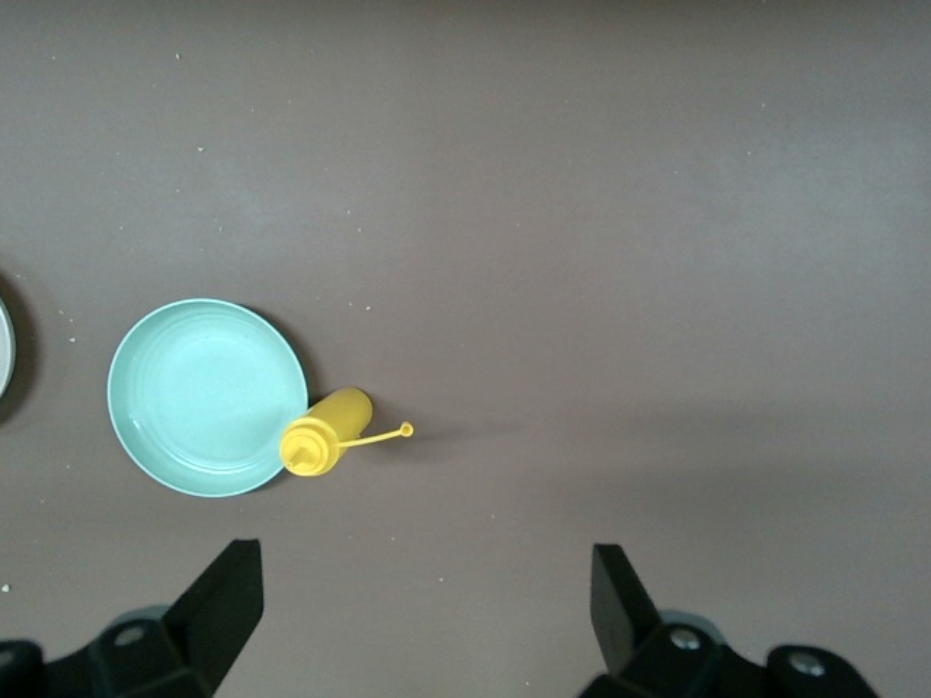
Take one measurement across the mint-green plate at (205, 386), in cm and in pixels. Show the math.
Actual size ≈ 19.7 cm
Opposite edges: (167, 486), (241, 307)
Apparent size = √((241 - 167)² + (486 - 307)²) = 194 px
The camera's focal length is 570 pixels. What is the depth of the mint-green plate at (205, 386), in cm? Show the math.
Distance from the camera = focal length · actual size / apparent size = 570 · 19.7 / 194 = 57.9 cm
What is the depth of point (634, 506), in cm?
57.8
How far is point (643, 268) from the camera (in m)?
0.551
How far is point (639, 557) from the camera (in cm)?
58.5
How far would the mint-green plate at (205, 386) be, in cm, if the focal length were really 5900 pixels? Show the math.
Distance from the camera = focal length · actual size / apparent size = 5900 · 19.7 / 194 = 599.1 cm
